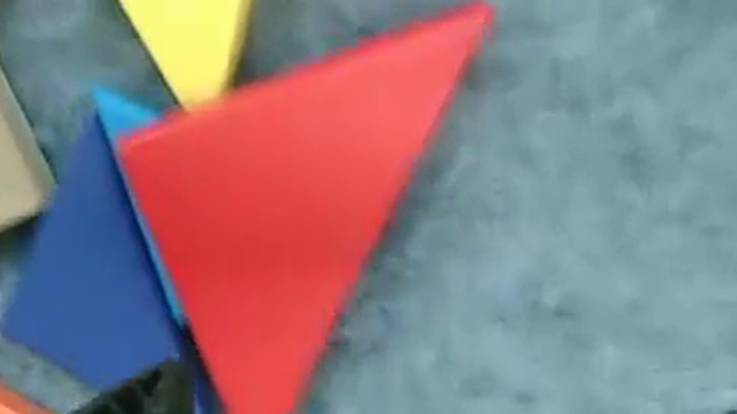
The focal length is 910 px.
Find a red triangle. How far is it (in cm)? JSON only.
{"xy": [265, 186], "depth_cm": 15.3}
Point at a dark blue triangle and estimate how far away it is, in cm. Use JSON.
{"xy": [87, 307], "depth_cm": 17.1}
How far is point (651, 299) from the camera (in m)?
0.16
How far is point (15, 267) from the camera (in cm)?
18.2
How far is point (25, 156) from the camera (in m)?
0.17
